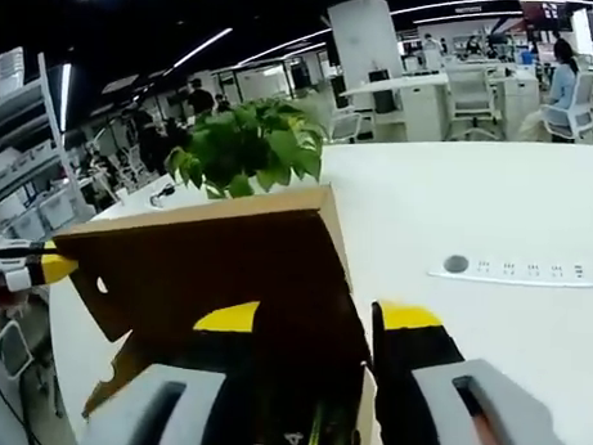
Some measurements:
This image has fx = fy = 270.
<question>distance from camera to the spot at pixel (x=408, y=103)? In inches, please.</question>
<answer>~102.7 inches.</answer>
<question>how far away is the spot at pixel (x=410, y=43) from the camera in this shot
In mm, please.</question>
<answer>~4482 millimeters.</answer>
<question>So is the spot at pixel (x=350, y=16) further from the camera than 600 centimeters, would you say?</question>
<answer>No.</answer>
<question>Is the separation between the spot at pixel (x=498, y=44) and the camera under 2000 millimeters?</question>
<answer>No.</answer>
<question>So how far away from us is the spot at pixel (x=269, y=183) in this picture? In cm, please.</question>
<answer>~54.4 centimeters.</answer>
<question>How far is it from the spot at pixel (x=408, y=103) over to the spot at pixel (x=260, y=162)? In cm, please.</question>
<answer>~271.7 centimeters.</answer>
